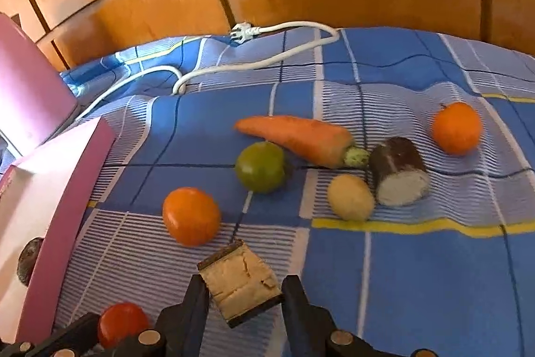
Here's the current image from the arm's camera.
(1) For the potato to be deleted by the crop, which half of the frame should be trimmed off, right or left?
Solution: right
(2) If the gripper drifted off the green fruit seen at x=260, y=166 and ended up over the small orange seen at x=455, y=126, which way did it drift, left or right?
Solution: right
(3) After a pan to centre the potato that stops halfway, on which side of centre does the potato remain, left or right?
Solution: right
(4) From the camera's view, does putting your hand on the left side of the small orange seen at x=455, y=126 and pushing move the small orange seen at x=455, y=126 toward the carrot?
Solution: no
(5) Pushing the carrot over toward the dark cut cylinder seen at x=397, y=171: right or left, camera view?
Solution: right
